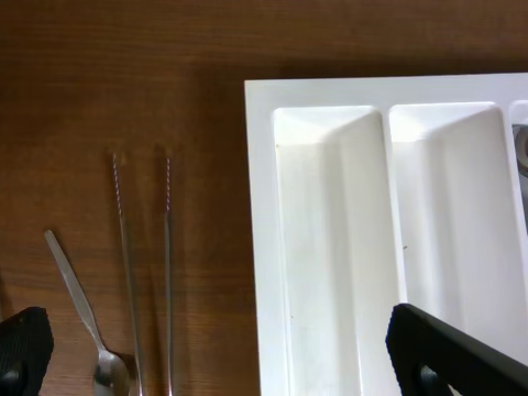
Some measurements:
[request] Compare the tray at (395,221) and the thin utensil at (117,176): which one is closer to the gripper's fingertips?
[reply] tray
[request] Toward which side edge of the image should the spoon at (117,378) be moved to line up with the gripper?
[reply] right
[request] which way does the thin utensil at (117,176) move in the image to get to the spoon at (117,378), up or down?
[reply] down
